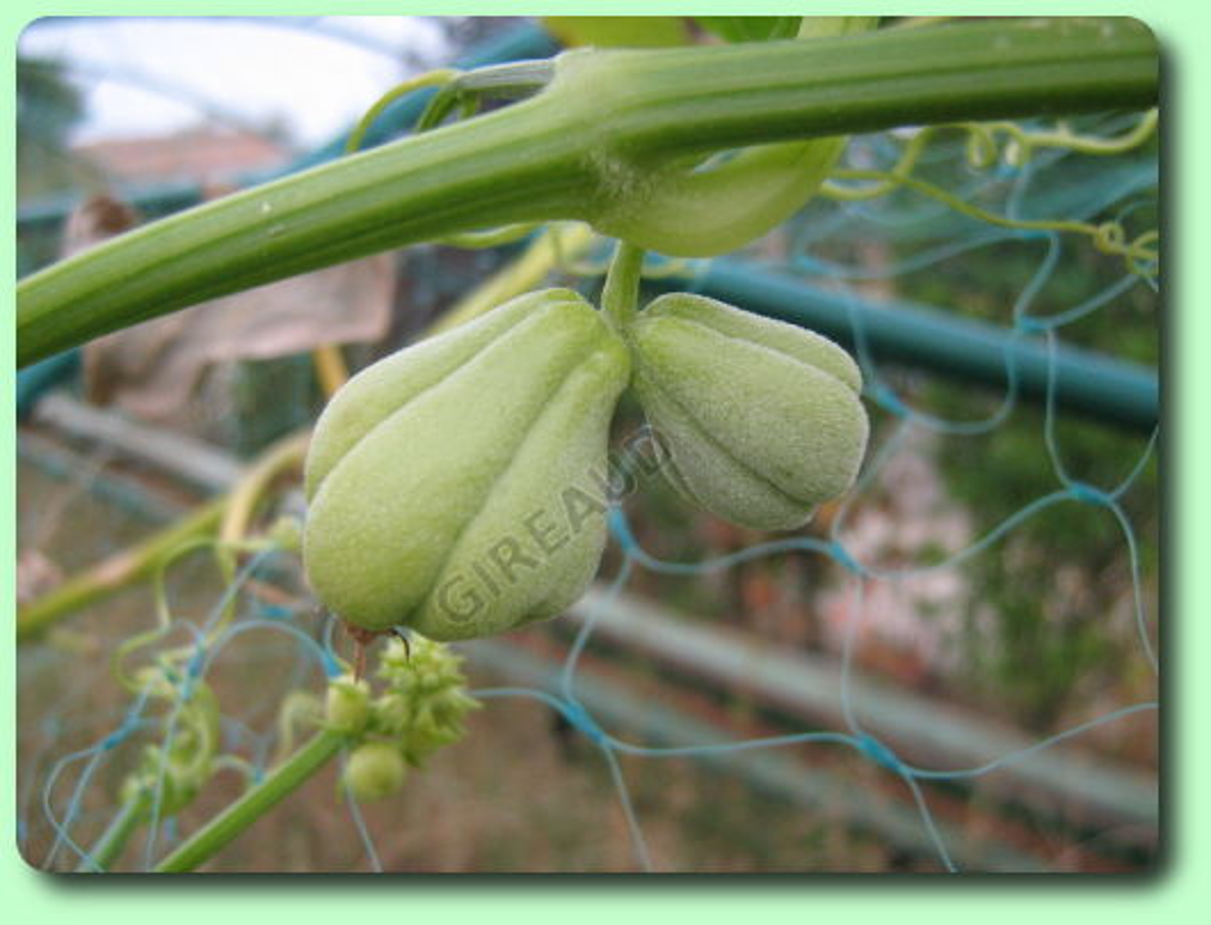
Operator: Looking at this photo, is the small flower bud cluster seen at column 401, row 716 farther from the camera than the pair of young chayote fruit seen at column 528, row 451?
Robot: Yes.
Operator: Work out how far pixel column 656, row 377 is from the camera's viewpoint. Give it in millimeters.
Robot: 237 millimeters.
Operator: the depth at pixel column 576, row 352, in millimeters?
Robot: 233 millimeters.
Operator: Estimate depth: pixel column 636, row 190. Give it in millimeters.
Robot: 225 millimeters.
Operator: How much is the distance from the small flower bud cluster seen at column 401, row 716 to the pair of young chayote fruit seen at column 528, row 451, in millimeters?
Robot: 77 millimeters.
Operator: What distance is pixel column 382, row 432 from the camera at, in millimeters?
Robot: 221 millimeters.
